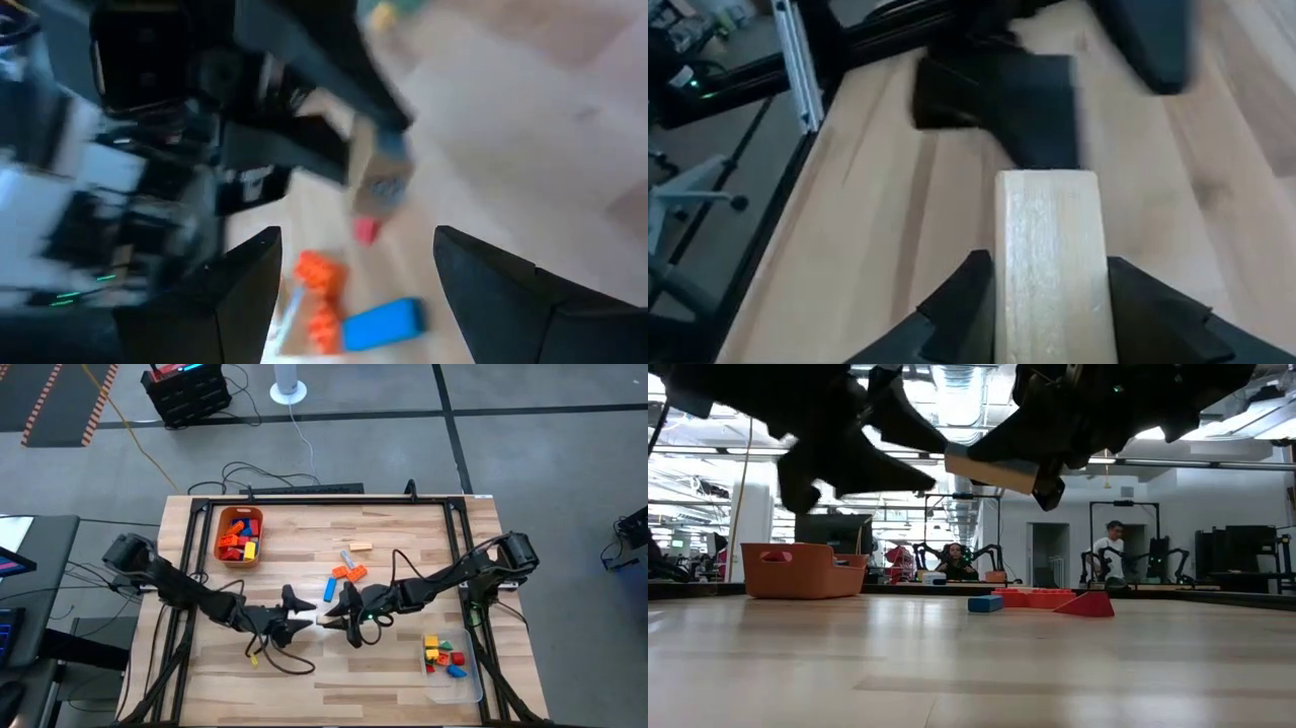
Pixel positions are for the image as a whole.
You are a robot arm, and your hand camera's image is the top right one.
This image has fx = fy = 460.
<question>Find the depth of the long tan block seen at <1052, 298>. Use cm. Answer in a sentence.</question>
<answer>The estimated depth of the long tan block seen at <1052, 298> from the camera is 9.3 cm.</answer>
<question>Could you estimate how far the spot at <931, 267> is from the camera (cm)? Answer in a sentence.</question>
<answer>The depth of the spot at <931, 267> is 29.7 cm.</answer>
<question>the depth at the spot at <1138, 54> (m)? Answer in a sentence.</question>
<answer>The camera sees the spot at <1138, 54> at a depth of 0.092 m.</answer>
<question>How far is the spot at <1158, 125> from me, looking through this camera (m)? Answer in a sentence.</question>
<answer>The depth of the spot at <1158, 125> is 0.302 m.</answer>
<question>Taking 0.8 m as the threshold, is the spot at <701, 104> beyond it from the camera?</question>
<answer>No</answer>
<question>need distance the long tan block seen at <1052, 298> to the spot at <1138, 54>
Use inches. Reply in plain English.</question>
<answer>Straight-line distance, the long tan block seen at <1052, 298> to the spot at <1138, 54>: 2.1 in.</answer>
